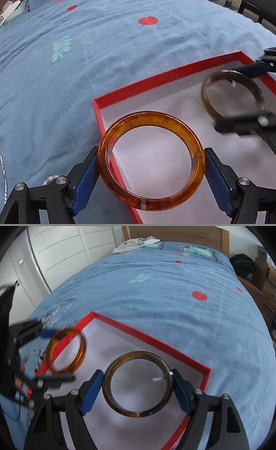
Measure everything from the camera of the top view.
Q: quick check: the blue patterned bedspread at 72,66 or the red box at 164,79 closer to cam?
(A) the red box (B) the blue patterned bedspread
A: A
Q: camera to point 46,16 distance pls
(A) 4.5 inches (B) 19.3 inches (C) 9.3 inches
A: B
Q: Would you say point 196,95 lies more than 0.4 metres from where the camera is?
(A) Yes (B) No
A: B
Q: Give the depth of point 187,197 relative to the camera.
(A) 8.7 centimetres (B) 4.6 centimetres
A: A
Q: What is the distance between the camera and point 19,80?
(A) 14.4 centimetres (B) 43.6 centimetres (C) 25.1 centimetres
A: C
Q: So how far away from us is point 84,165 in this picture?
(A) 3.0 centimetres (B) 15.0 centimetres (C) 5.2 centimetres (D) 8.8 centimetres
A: D
